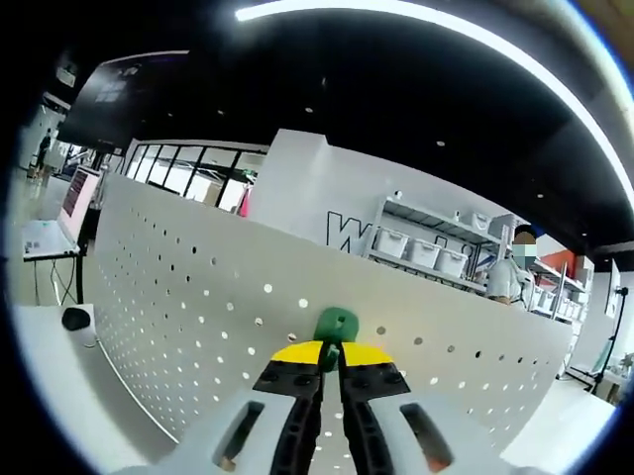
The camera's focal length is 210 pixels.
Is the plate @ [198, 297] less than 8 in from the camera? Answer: yes
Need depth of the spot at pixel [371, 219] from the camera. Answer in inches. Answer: 100.0
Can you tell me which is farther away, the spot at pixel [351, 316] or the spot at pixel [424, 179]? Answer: spot at pixel [424, 179]
